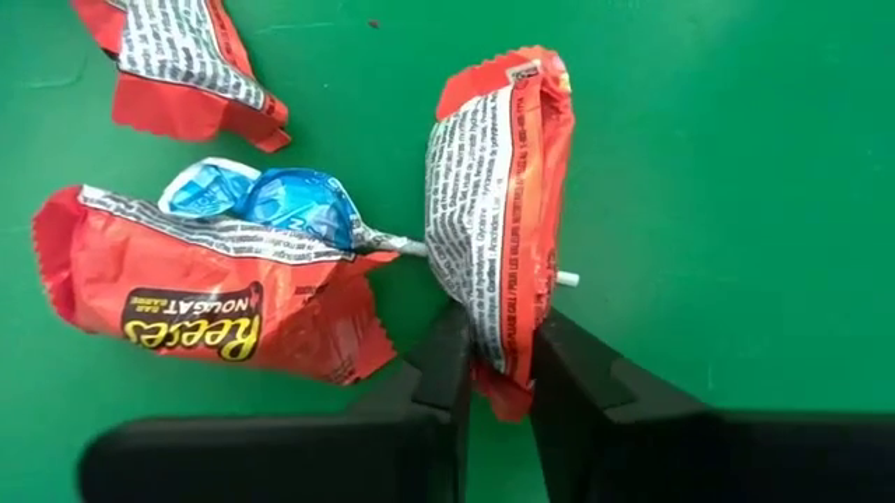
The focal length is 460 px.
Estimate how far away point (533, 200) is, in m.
0.083
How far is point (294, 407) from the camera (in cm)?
10.8
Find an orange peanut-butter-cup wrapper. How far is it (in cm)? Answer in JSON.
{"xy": [498, 210], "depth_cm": 8.5}
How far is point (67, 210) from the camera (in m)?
0.087
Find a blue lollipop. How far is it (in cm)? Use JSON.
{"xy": [287, 200], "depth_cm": 9.7}
